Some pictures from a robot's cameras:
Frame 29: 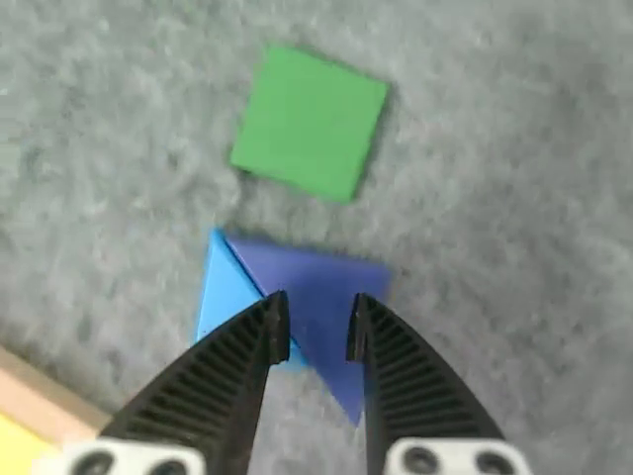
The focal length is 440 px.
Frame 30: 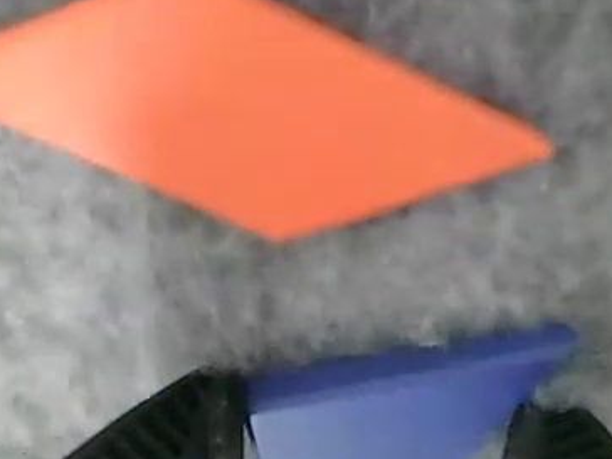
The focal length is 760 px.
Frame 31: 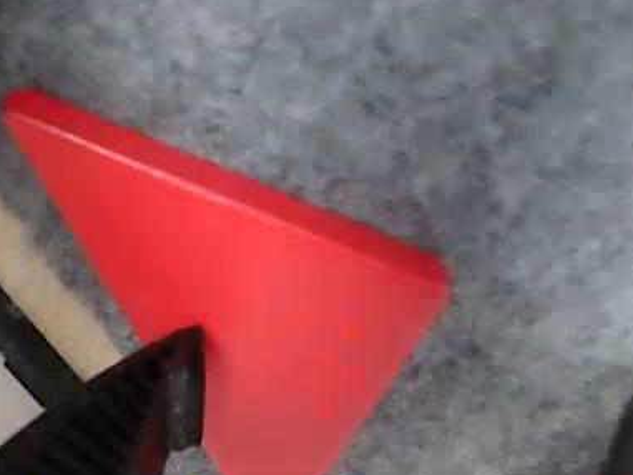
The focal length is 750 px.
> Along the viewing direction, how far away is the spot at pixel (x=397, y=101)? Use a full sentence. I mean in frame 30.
The z-distance from the camera to the spot at pixel (x=397, y=101) is 9.0 centimeters.
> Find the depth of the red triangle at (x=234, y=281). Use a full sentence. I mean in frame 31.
The red triangle at (x=234, y=281) appears at a camera distance of 11.5 centimeters.
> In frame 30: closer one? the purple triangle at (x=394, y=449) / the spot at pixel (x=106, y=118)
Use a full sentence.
From the camera's viewpoint, the closer of the purple triangle at (x=394, y=449) and the spot at pixel (x=106, y=118) is the spot at pixel (x=106, y=118).
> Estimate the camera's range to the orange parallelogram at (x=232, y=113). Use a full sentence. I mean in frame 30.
The distance from the camera to the orange parallelogram at (x=232, y=113) is 9.1 centimeters.
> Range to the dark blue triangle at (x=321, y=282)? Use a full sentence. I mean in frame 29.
Measured from the camera, the dark blue triangle at (x=321, y=282) is 13.2 centimeters away.
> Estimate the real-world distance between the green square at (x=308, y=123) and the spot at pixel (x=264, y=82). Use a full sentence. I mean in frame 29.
The green square at (x=308, y=123) and the spot at pixel (x=264, y=82) are 1.7 centimeters apart.
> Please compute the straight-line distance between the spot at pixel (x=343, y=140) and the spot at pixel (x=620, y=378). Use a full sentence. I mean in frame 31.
Measured in 3D, the distance from the spot at pixel (x=343, y=140) to the spot at pixel (x=620, y=378) is 6.1 centimeters.
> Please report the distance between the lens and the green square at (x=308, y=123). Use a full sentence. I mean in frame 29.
The camera sees the green square at (x=308, y=123) at a depth of 13.1 centimeters.
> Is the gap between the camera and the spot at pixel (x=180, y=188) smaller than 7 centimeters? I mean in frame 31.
no
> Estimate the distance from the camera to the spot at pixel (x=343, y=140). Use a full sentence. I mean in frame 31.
The distance between the lens and the spot at pixel (x=343, y=140) is 10.7 centimeters.
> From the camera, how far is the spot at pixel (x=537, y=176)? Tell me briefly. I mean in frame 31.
The spot at pixel (x=537, y=176) sits 10.8 centimeters from the camera.
